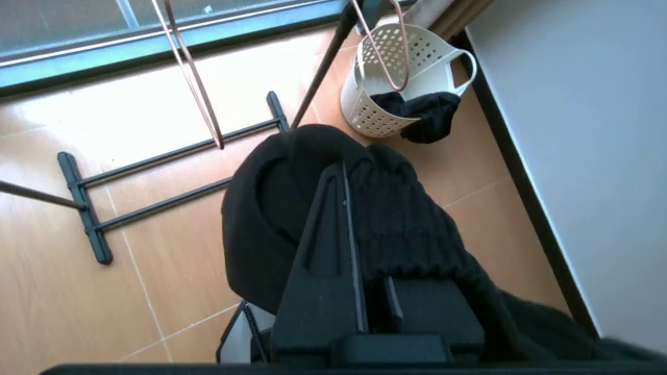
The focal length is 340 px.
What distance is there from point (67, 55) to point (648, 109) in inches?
77.06

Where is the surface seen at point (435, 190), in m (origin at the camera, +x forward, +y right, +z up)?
(1.539, 0.477, -0.020)

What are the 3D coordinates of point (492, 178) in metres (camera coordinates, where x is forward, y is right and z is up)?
(1.642, 0.790, 0.034)

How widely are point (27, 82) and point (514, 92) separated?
1.865m

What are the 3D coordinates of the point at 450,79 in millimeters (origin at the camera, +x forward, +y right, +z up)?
(1301, 464, 407)

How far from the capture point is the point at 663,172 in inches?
44.84

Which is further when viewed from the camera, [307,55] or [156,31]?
[307,55]

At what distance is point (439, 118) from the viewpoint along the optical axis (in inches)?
48.22

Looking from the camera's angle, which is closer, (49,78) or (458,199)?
(49,78)

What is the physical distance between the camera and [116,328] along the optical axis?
1.127 meters

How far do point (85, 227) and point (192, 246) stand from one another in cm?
34.1

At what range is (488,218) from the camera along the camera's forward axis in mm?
1584

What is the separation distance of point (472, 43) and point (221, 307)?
5.276ft

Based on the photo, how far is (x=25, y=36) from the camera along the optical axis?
103.9cm

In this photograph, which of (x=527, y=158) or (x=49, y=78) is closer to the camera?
(x=49, y=78)

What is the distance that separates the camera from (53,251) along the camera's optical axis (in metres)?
1.117

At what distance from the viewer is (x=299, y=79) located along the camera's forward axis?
56.95 inches

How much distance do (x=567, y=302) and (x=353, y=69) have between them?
4.873 ft

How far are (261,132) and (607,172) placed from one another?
1.352 metres

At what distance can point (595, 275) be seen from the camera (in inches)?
57.79

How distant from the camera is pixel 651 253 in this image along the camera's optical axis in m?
1.257
